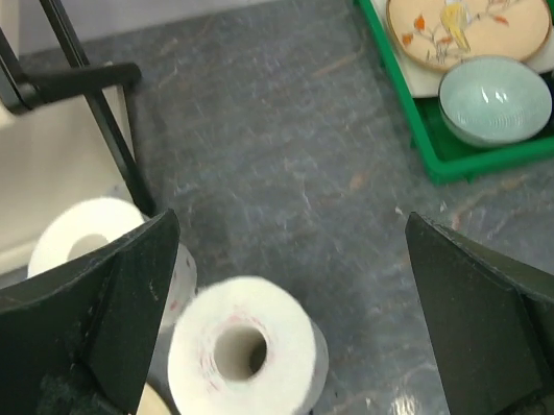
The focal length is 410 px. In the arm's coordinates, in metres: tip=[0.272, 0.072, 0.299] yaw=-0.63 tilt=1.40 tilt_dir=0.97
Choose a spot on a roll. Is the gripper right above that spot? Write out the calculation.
Roll: pixel (248, 352)
Going straight down, the gripper lands at: (342, 333)
Gap right in the image ≈ -0.066 m
Gap up in the image ≈ -0.023 m
Image right, in the arm's axes = (cos(yaw), sin(yaw)) = (cos(-0.63), sin(-0.63)) = (0.808, -0.589)
Image up, in the arm's axes = (-sin(yaw), cos(yaw)) = (0.589, 0.808)
Move = gap right * image right + gap up * image up = -0.066 * (0.808, -0.589) + (-0.023) * (0.589, 0.808) = (-0.067, 0.020) m
Goal = tip + move = (0.272, 0.072) + (-0.067, 0.020) = (0.205, 0.092) m
Length of the move = sqrt((-0.067)^2 + 0.020^2) = 0.070 m
Lined up (within 0.02 m)? 0.070 >= 0.02, so no
